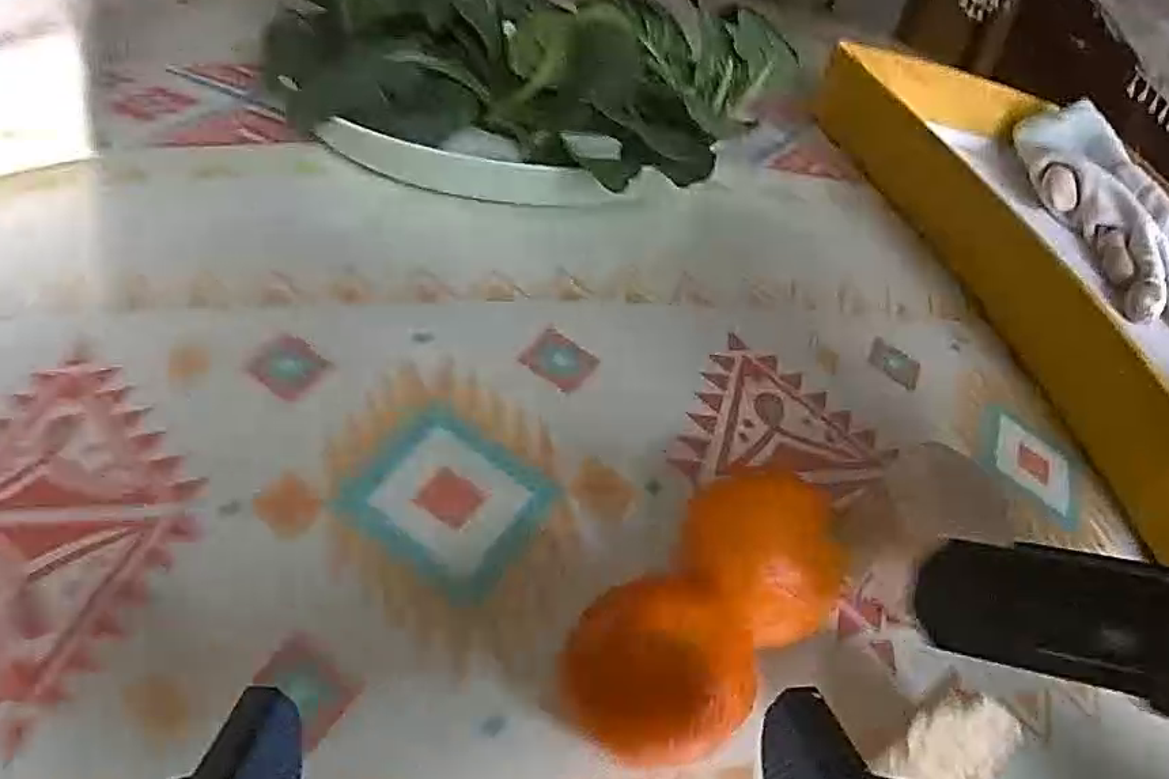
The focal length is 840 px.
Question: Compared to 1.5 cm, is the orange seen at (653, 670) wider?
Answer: Yes

